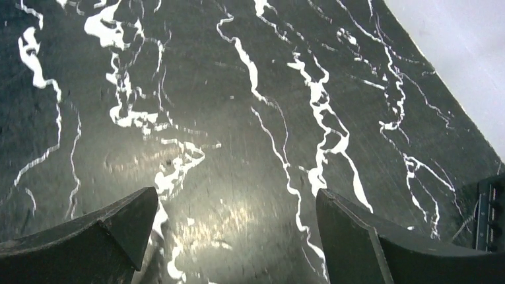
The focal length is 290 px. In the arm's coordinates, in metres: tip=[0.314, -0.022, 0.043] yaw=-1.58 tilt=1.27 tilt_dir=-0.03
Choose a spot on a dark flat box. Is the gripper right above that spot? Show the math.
Dark flat box: at (502, 211)
Going straight down, the gripper lands at: (232, 208)
Offset right in the picture ≈ 0.167 m
Offset up in the picture ≈ -0.002 m
Picture right, in the arm's axes = (cos(yaw), sin(yaw)) = (cos(-1.58), sin(-1.58)) = (-0.009, -1.000)
Picture up, in the arm's axes = (-sin(yaw), cos(yaw)) = (1.000, -0.009)
Move = offset right × picture right + offset up × picture up = 0.167 × (-0.009, -1.000) + (-0.002) × (1.000, -0.009) = (-0.004, -0.167) m
Target = tip + move = (0.314, -0.022) + (-0.004, -0.167) = (0.310, -0.189) m
Length of the move = √((-0.004)² + (-0.167)²) = 0.167 m
Lined up (within 0.02 m)? 0.167 ≥ 0.02, so no
